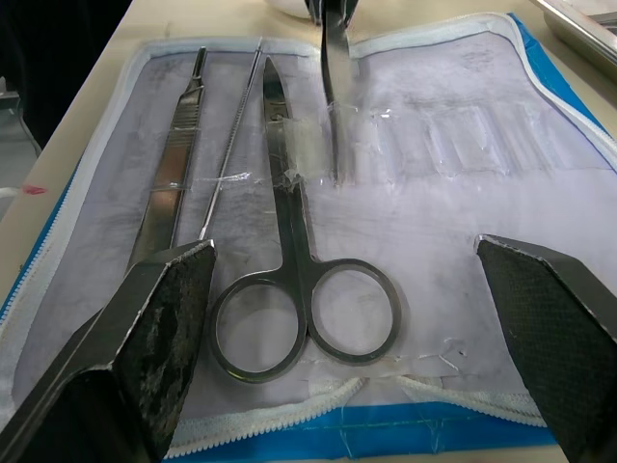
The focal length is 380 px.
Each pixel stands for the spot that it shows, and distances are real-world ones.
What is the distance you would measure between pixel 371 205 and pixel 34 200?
0.361ft

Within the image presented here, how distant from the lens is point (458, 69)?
153mm

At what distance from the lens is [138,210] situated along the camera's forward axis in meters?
0.113

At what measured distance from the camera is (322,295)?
0.320 feet

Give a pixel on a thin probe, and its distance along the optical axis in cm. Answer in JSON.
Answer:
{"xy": [228, 149], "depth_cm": 12.8}

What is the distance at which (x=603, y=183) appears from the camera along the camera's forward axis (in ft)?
0.366

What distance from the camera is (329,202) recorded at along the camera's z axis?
0.113m

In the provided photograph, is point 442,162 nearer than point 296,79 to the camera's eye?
Yes

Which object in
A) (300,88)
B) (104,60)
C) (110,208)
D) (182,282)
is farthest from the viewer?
(104,60)

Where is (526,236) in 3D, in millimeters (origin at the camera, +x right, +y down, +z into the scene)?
(61, 2, 104)

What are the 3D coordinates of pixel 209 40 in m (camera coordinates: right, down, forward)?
(-0.046, -0.087, 0.173)

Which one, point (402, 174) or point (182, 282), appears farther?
point (402, 174)

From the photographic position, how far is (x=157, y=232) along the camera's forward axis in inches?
4.21

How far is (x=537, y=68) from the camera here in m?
0.152

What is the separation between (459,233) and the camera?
0.106 metres

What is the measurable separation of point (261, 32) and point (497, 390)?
0.636 ft

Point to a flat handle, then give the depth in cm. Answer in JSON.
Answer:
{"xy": [174, 182], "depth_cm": 12.0}

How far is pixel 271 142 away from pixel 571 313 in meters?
0.097

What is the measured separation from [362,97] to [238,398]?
0.363 ft
